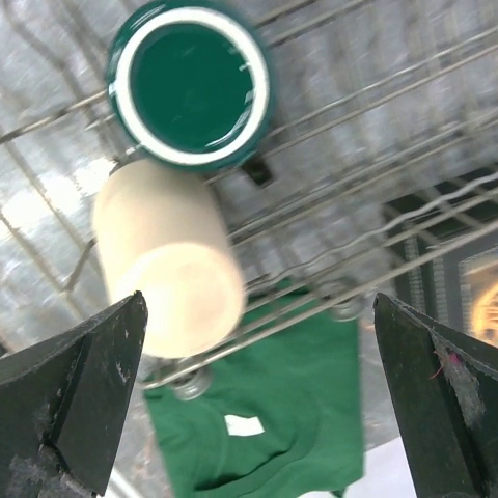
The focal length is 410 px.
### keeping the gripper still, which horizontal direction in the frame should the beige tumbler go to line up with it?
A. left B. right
B

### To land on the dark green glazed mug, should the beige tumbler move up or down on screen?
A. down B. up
B

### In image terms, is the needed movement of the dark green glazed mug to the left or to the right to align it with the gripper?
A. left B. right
B

